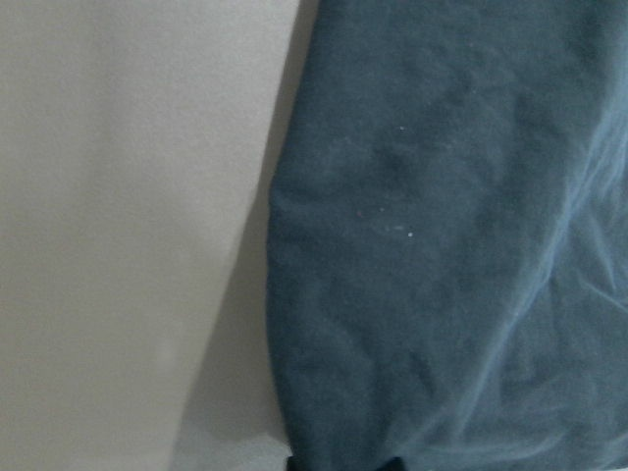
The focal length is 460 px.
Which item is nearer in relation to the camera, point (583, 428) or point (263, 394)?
point (263, 394)

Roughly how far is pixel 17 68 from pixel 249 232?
0.237 ft

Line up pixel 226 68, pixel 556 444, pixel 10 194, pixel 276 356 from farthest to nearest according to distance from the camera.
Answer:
pixel 556 444 > pixel 276 356 > pixel 226 68 > pixel 10 194

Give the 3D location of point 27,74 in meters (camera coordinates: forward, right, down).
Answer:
(0.106, -0.067, -0.038)

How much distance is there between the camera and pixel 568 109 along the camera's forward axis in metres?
0.191

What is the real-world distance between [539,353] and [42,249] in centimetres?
21.7

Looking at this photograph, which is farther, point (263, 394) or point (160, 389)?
point (263, 394)

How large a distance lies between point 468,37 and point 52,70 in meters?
0.142

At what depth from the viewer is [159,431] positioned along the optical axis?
0.141 metres

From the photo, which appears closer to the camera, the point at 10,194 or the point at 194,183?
the point at 10,194

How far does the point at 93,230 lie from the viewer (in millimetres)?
119

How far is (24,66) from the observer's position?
4.13 inches

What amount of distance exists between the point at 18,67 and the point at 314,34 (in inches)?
3.18

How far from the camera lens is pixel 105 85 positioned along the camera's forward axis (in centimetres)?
11.5

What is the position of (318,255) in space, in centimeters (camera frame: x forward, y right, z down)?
(15.3, 0.1, 0.6)

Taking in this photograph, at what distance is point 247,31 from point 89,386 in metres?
0.110

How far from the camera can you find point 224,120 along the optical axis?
0.133m

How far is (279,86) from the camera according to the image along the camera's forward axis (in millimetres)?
139

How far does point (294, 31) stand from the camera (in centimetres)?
13.8

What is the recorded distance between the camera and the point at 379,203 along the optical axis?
0.156 m

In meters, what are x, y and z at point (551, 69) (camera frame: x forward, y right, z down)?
(0.190, 0.099, -0.070)

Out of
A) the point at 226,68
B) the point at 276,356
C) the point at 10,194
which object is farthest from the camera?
the point at 276,356

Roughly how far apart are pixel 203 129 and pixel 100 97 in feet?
0.090
